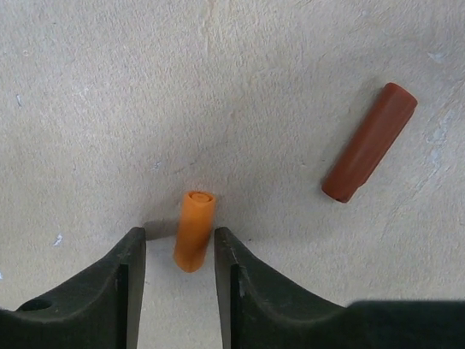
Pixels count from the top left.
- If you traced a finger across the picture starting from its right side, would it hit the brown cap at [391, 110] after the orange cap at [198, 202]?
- No.
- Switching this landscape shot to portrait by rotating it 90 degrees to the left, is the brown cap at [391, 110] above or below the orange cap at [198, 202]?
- Above.
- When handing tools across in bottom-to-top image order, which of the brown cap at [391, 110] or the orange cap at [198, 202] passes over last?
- The brown cap.
